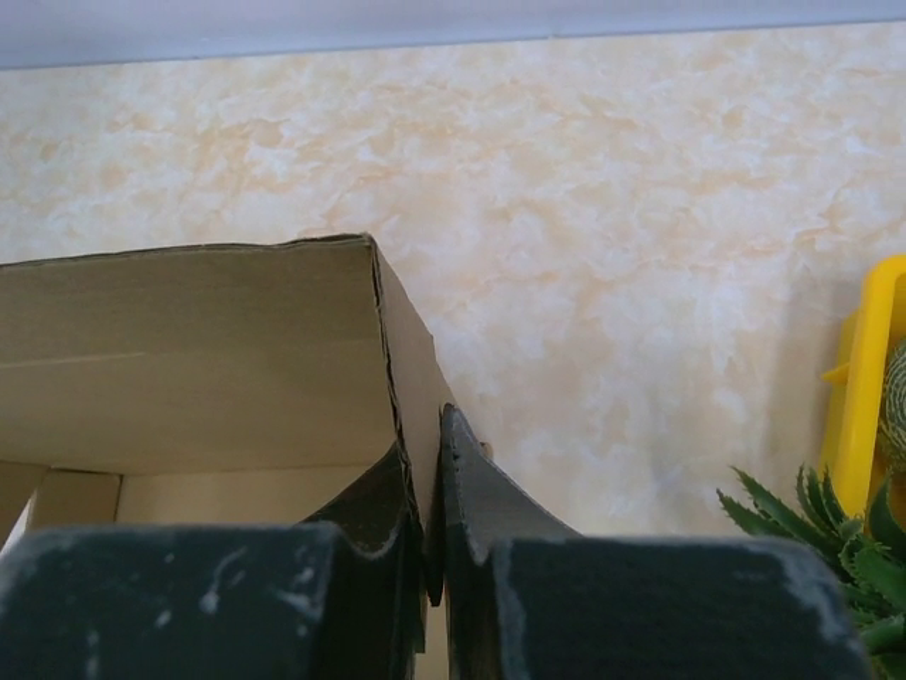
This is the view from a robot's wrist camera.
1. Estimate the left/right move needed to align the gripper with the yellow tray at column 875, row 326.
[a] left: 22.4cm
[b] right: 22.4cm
b
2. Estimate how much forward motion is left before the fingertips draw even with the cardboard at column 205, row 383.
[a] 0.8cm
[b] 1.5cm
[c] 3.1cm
c
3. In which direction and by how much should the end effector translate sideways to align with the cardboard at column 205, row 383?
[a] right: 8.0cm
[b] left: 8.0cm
b
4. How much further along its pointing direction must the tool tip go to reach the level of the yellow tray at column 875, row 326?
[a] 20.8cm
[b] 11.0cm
b
